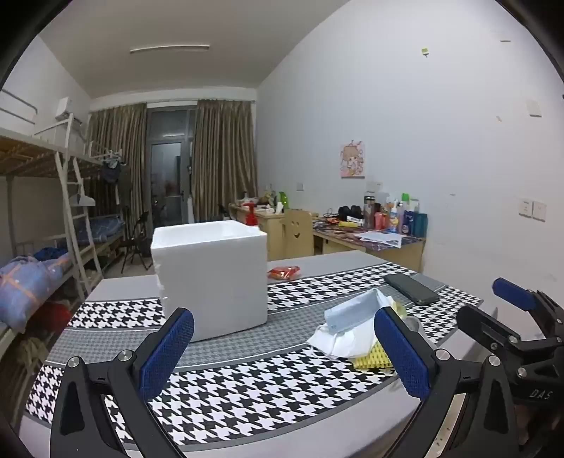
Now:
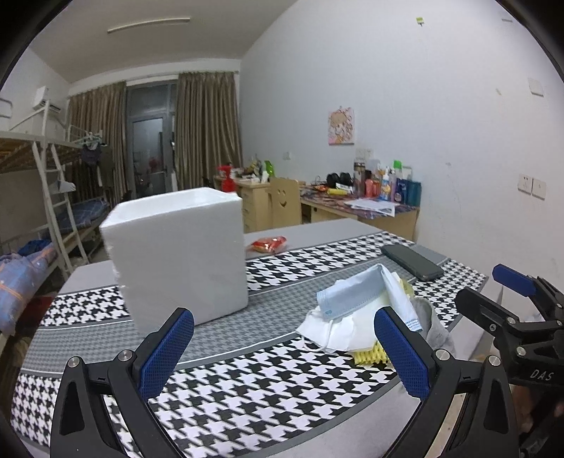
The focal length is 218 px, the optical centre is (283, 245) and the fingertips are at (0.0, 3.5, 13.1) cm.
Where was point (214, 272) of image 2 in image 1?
[241, 292]
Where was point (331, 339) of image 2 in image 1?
[335, 348]
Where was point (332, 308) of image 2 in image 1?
[337, 324]
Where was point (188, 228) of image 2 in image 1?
[222, 256]
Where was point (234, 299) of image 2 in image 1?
[255, 315]
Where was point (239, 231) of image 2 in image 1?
[264, 262]
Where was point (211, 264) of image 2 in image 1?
[238, 285]
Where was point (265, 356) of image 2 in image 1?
[280, 360]
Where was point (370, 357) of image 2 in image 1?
[366, 362]
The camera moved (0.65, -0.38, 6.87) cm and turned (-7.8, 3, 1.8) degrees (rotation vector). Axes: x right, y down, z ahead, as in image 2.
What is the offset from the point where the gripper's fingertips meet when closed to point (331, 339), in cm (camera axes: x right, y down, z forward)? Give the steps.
Same point in image 1: (335, 348)
Lens distortion: too large to triangulate
Depth by eye ~ 23.3 cm
Right of the camera ~ 5.6 cm
Down from the camera ~ 10.9 cm
From the fingertips = (right, down, depth) - fingertips = (5.6, 10.9, 23.3) - (0.0, 3.5, 13.1) = (5.6, 7.4, 10.2) cm
Between the fingers? no
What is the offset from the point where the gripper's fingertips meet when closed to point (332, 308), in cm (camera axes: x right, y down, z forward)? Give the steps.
Same point in image 1: (337, 324)
Lens distortion: too large to triangulate
Depth by eye ~ 24.7 cm
Right of the camera ~ 5.9 cm
Down from the camera ~ 7.5 cm
From the fingertips = (right, down, depth) - fingertips = (5.9, 7.5, 24.7) - (0.0, 3.5, 13.1) = (5.9, 4.0, 11.6) cm
Between the fingers? no
